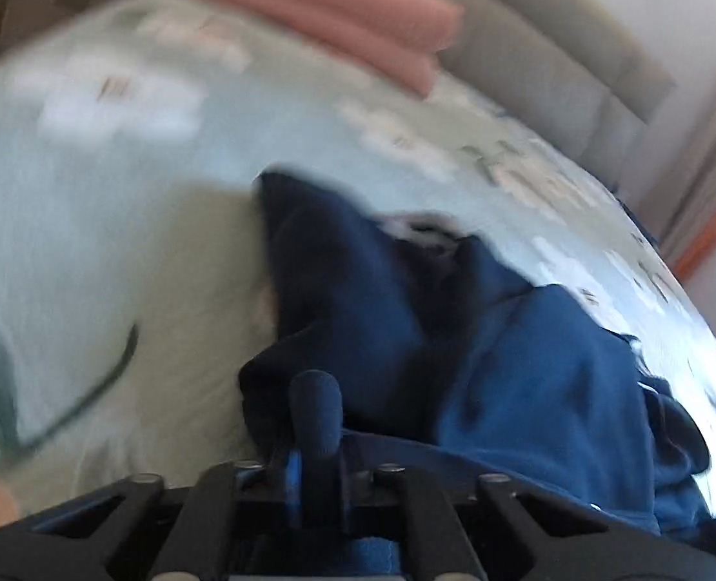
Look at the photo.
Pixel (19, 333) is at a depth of 172 mm.
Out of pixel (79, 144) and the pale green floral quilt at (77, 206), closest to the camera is the pale green floral quilt at (77, 206).
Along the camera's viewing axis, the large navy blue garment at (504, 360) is 237 mm out.
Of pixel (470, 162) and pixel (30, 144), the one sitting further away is pixel (470, 162).
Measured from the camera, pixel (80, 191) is 256 mm away.
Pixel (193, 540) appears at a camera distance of 66 mm.
